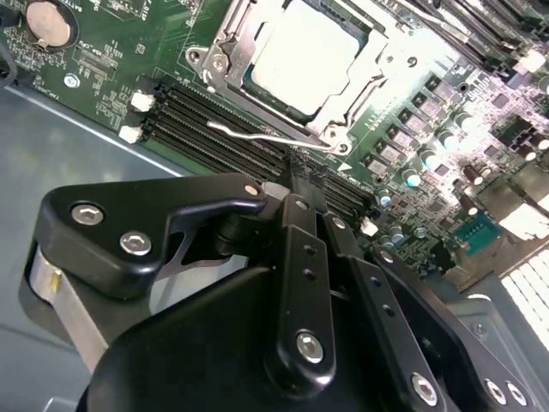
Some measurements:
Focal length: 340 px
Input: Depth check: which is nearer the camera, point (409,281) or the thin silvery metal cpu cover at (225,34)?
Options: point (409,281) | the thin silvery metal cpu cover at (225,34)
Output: point (409,281)
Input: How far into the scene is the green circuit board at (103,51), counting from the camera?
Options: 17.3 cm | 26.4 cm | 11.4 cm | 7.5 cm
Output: 17.3 cm
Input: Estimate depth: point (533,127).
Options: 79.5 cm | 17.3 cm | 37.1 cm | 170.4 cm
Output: 17.3 cm
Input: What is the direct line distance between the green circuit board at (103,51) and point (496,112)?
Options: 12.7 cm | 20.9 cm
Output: 20.9 cm
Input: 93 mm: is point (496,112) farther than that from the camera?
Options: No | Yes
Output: Yes
